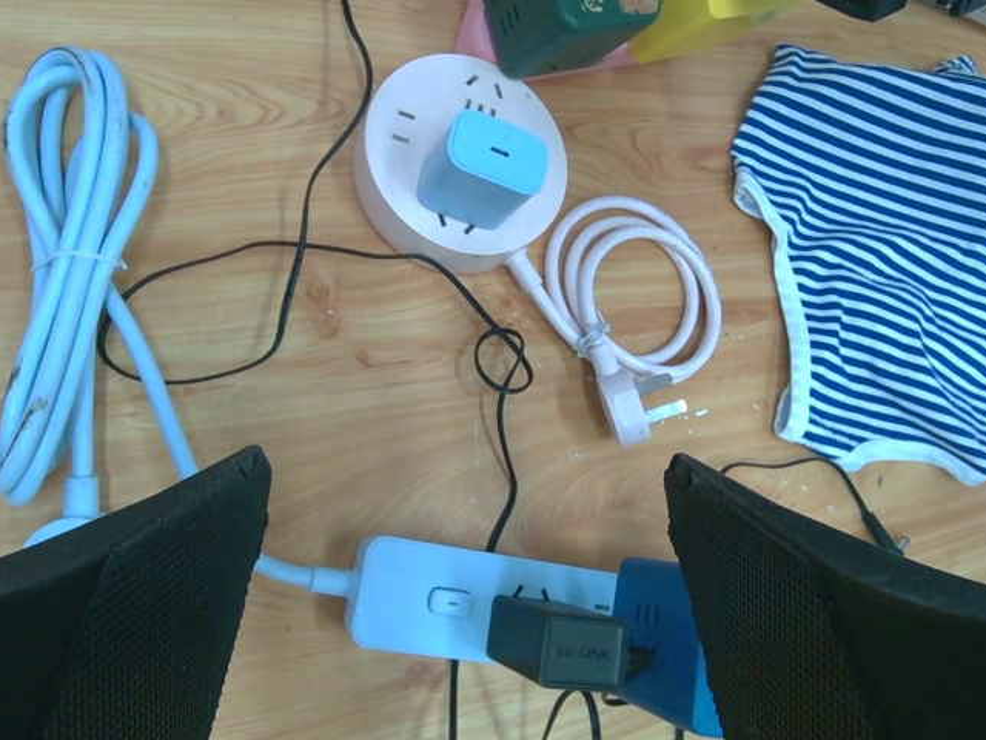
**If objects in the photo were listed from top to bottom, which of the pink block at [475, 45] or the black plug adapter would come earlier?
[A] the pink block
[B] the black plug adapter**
A

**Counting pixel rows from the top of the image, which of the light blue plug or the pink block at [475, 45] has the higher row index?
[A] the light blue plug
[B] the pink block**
A

